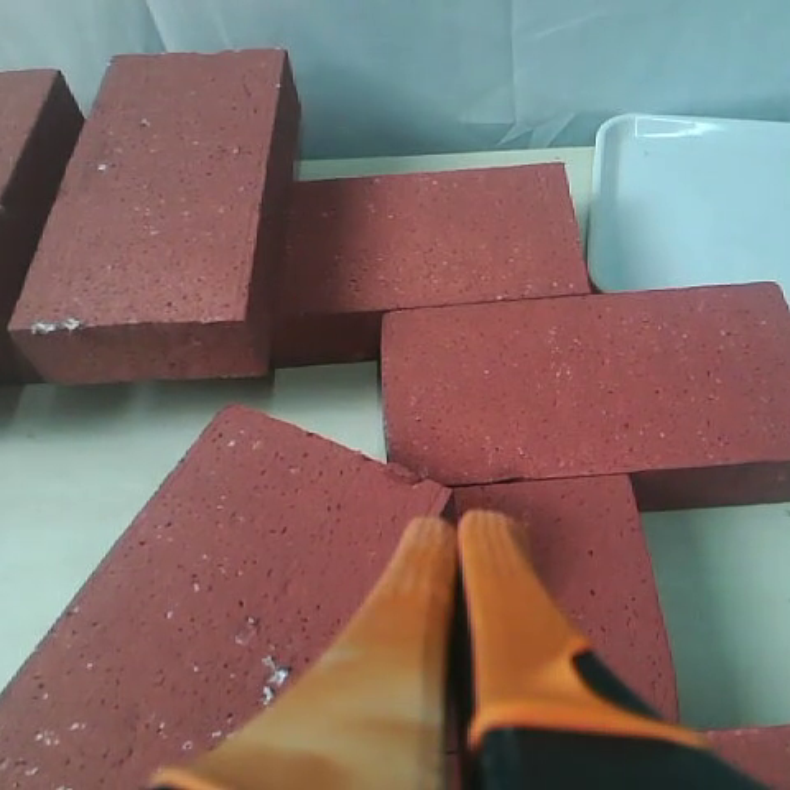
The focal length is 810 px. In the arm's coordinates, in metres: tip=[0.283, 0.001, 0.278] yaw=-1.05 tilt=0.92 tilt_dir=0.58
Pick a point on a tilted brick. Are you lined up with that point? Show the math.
Tilted brick: pixel (213, 609)
Going straight down, the gripper lands at: (496, 782)
Gap right in the picture ≈ -0.109 m
Gap up in the picture ≈ 0.052 m
Picture right, in the arm's axes = (cos(yaw), sin(yaw)) = (cos(-1.05), sin(-1.05)) = (0.498, -0.867)
Picture up, in the arm's axes = (-sin(yaw), cos(yaw)) = (0.867, 0.498)
Move = gap right × picture right + gap up × picture up = -0.109 × (0.498, -0.867) + 0.052 × (0.867, 0.498) = (-0.009, 0.120) m
Target = tip + move = (0.283, 0.001) + (-0.009, 0.120) = (0.274, 0.121) m
Length of the move = √((-0.009)² + 0.120²) = 0.120 m
Lined up (within 0.02 m)? 0.120 ≥ 0.02, so no
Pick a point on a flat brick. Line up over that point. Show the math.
Flat brick: pixel (609, 395)
Going straight down, the gripper lands at: (496, 782)
Gap right in the picture ≈ 0.064 m
Gap up in the picture ≈ 0.180 m
Picture right, in the arm's axes = (cos(yaw), sin(yaw)) = (cos(-1.05), sin(-1.05)) = (0.498, -0.867)
Picture up, in the arm's axes = (-sin(yaw), cos(yaw)) = (0.867, 0.498)
Move = gap right × picture right + gap up × picture up = 0.064 × (0.498, -0.867) + 0.180 × (0.867, 0.498) = (0.188, 0.034) m
Target = tip + move = (0.283, 0.001) + (0.188, 0.034) = (0.471, 0.035) m
Length of the move = √(0.188² + 0.034²) = 0.191 m
Lined up to begin with (within 0.02 m)? 0.191 ≥ 0.02, so no
